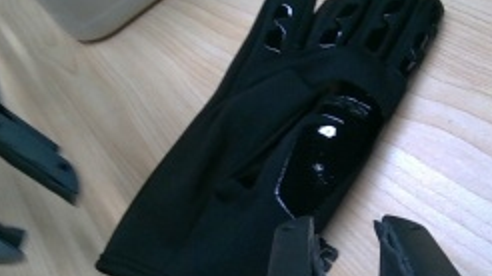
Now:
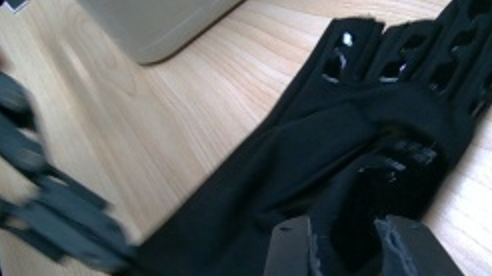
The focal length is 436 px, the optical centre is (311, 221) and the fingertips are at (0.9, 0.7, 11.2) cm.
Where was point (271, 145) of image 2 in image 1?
[223, 117]
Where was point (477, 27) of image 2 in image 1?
out of view
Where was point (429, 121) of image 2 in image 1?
[364, 78]
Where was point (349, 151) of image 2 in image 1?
[294, 114]
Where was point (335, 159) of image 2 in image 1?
[282, 123]
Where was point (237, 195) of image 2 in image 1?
[198, 168]
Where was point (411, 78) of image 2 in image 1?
[348, 43]
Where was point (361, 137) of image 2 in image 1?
[304, 99]
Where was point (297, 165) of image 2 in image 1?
[249, 133]
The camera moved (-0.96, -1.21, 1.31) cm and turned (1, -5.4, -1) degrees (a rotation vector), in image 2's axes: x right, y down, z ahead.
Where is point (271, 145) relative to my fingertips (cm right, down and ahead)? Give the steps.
In image 1: (223, 117)
Lens distortion: small
Corrected for the turn = (223, 117) rotated by (-1, 5.4, 1) degrees = (267, 125)
Shift in y = 125 - 145 = -20 px
Pixels from centre = 125 - 221 = -96 px
Depth = (focal length * move down - pixels from centre * move ahead) / shift = (436 * (-1.21) - (-96) * 1.31) / (-20) = (-527.56 - (-125.76)) / (-20) = -401.8 / (-20) = 20.1 cm
Right of the camera = (x - centre x) * depth / focal length = (271 - 311) * 20.1 / 436 = -1.8 cm
Down from the camera = (y - centre y) * depth / focal length = (145 - 221) * 20.1 / 436 = -3.5 cm
Offset = (right, down, depth) - fingertips = (-1.8, -3.5, 20.1) - (0.9, 0.7, 11.2) = (-2.7, -4.2, 8.9) cm
Between the fingers? no
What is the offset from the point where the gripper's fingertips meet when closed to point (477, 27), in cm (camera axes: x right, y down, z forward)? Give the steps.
In image 1: out of view, so can't triangulate
Depth ~ 20.1 cm
Right of the camera = (x - centre x) * depth / focal length = (477 - 311) * 20.1 / 436 = 7.7 cm
Down from the camera = (y - centre y) * depth / focal length = (27 - 221) * 20.1 / 436 = -8.9 cm
Offset = (right, down, depth) - fingertips = (7.7, -8.9, 20.1) - (0.9, 0.7, 11.2) = (6.8, -9.6, 8.9) cm
Between the fingers? no
